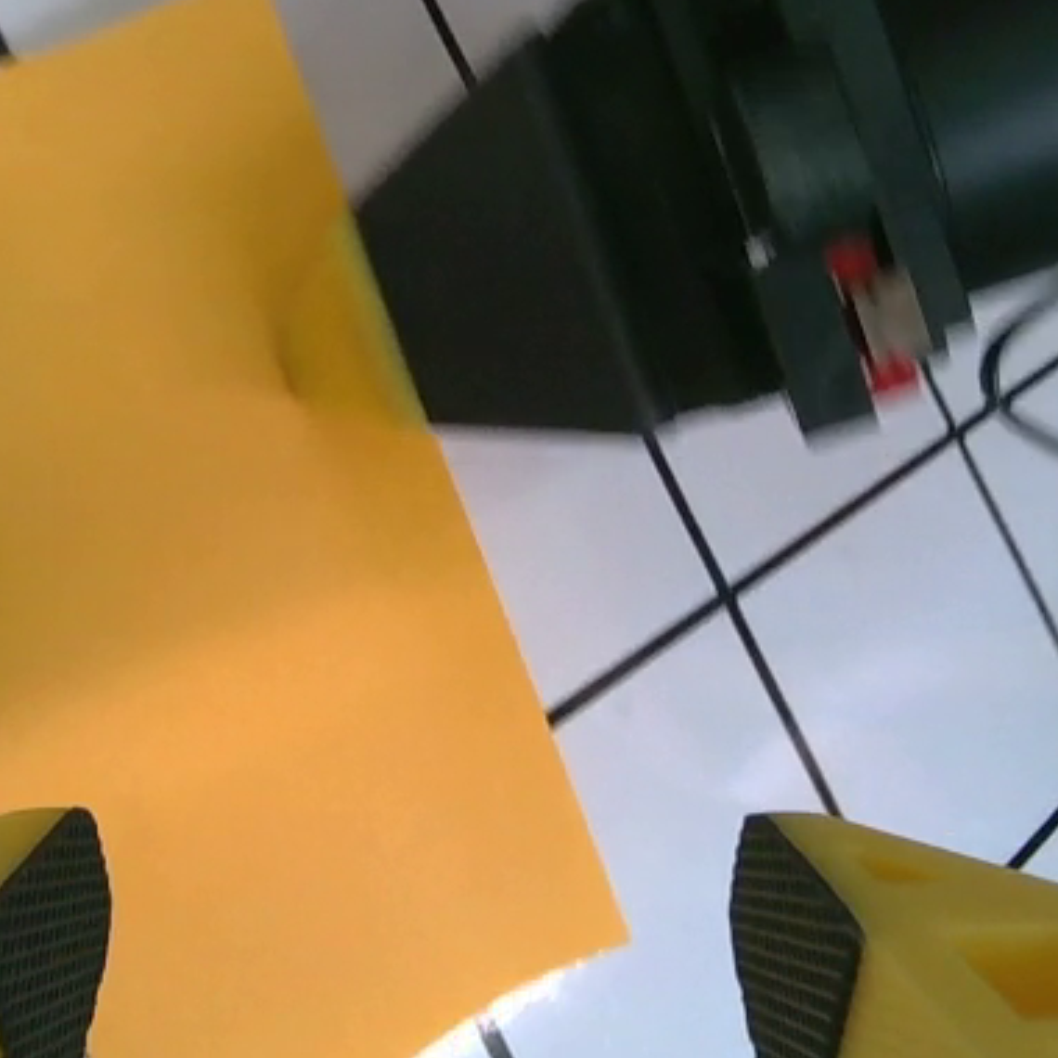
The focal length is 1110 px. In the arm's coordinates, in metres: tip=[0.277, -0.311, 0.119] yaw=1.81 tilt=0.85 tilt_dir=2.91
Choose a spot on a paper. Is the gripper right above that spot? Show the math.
Paper: at (160, 597)
Where the gripper would land: (124, 815)
Error right in the picture ≈ 0.003 m
Error up in the picture ≈ 0.038 m
Picture right, in the arm's axes = (cos(yaw), sin(yaw)) = (cos(1.81), sin(1.81)) = (-0.237, 0.972)
Picture up, in the arm's axes = (-sin(yaw), cos(yaw)) = (-0.972, -0.237)
Move = error right × picture right + error up × picture up = 0.003 × (-0.237, 0.972) + 0.038 × (-0.972, -0.237) = (-0.038, -0.006) m
Target = tip + move = (0.277, -0.311) + (-0.038, -0.006) = (0.239, -0.317) m
Distance to move = √((-0.038)² + (-0.006)²) = 0.038 m
Lined up (within 0.02 m)? 0.038 ≥ 0.02, so no
